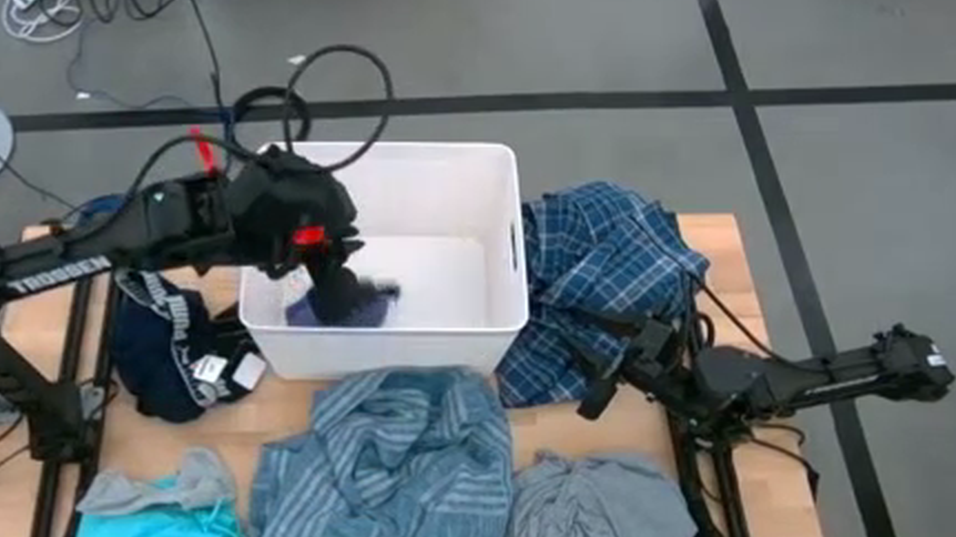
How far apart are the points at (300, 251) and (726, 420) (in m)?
0.589
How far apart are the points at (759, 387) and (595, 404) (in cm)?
20.1
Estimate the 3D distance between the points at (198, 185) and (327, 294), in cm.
17.0
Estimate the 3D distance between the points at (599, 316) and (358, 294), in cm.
36.1
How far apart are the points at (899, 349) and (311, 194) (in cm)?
74.1
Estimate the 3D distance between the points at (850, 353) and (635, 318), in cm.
25.8
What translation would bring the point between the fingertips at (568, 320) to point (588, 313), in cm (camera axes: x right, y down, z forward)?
2.6, -0.9, -0.1
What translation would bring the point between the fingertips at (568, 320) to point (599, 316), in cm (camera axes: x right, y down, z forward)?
3.8, -0.6, -1.0
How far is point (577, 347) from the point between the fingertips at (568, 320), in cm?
4.4
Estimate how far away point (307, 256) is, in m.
0.750
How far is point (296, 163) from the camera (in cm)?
65.5
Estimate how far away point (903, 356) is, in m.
0.852
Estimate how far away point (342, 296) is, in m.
0.731
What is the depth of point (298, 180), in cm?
64.3
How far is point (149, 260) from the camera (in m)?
0.643
